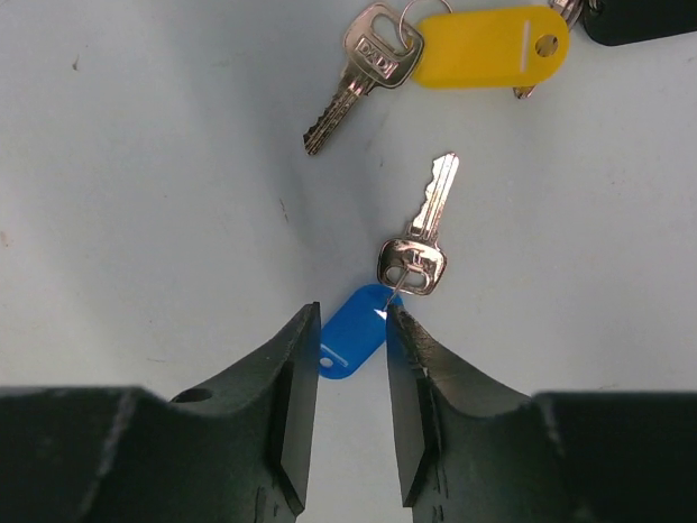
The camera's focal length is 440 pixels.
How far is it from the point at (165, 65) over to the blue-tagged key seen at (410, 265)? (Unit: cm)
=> Around 11.5 cm.
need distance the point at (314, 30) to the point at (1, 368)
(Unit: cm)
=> Around 20.6 cm.
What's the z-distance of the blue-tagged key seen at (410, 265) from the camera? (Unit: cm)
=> Around 16.8 cm.
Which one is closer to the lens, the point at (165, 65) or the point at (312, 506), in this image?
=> The point at (165, 65).
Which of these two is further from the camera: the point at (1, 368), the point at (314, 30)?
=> The point at (1, 368).
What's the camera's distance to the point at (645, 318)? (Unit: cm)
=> Around 16.4 cm.
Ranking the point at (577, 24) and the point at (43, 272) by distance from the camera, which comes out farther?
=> The point at (43, 272).
